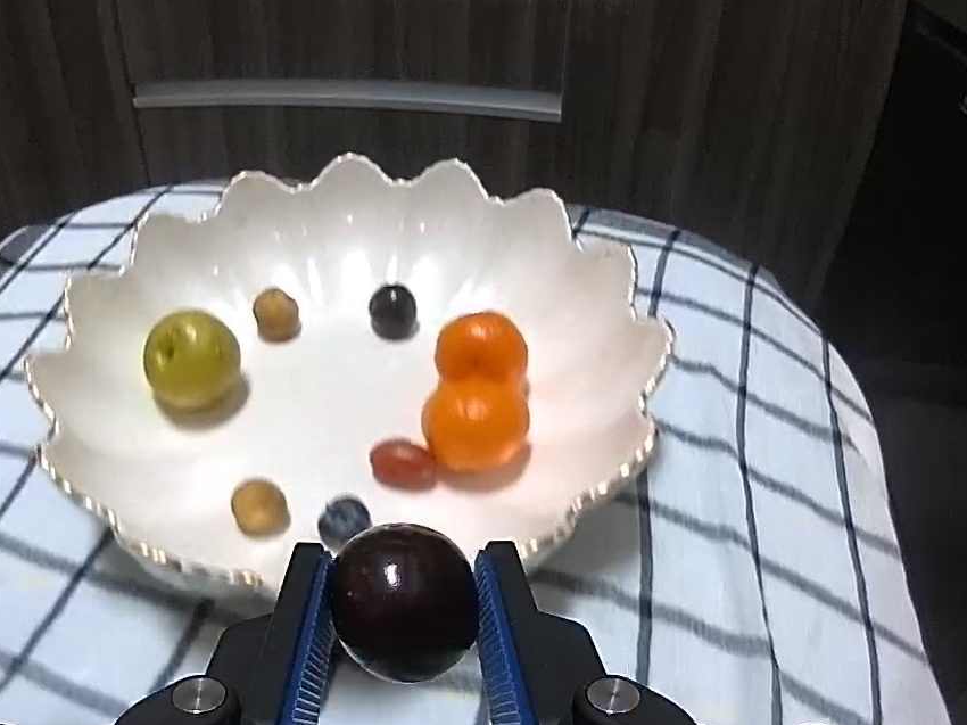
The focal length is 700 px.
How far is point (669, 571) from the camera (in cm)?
27.4
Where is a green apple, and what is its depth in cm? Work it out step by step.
Position in the image: (192, 361)
Endpoints: (191, 309), (191, 410)
Span in pixels = 410 - 309 = 101 px
Physical span ≈ 4.8 cm
Depth = focal length * physical span / span in pixels = 700 * 4.8 / 101 = 33.3 cm
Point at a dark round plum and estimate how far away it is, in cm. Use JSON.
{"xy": [402, 601], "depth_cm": 10.7}
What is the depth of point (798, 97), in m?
0.72
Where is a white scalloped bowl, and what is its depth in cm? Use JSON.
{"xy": [564, 271], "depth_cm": 35.7}
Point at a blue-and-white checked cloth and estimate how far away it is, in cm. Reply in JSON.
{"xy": [755, 500], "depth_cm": 29.7}
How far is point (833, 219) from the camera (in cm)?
80.6
